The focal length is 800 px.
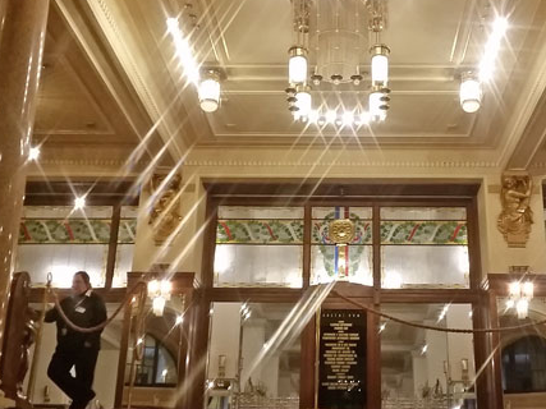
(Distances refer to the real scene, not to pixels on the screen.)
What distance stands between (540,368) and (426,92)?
4274mm

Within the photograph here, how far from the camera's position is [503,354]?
37.7 ft

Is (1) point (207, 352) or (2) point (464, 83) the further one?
(1) point (207, 352)

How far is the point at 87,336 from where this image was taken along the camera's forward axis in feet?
25.5

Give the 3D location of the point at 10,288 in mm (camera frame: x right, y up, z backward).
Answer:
(-2005, -642, -6438)

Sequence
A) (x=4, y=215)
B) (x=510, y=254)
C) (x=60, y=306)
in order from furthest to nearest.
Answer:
(x=510, y=254)
(x=60, y=306)
(x=4, y=215)

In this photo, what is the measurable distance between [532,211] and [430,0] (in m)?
4.38

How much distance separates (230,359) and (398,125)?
14.9ft

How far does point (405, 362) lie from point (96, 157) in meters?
6.52

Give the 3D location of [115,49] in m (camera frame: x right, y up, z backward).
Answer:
(-1.73, 1.72, -9.07)

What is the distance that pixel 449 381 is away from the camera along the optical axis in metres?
12.5

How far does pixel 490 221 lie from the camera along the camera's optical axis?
11925 mm

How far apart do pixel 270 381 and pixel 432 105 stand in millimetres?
5506

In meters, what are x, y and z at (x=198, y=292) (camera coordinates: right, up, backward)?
(-1.11, -1.32, -12.35)

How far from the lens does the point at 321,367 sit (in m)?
11.8

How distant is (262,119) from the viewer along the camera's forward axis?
40.0 ft

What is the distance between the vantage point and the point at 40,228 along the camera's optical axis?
1335 centimetres

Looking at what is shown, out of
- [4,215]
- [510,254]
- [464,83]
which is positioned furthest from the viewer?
[510,254]

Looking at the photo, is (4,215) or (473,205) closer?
(4,215)

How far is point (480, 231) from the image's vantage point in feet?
40.6

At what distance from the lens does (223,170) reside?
42.2 feet

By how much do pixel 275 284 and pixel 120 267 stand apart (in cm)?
244
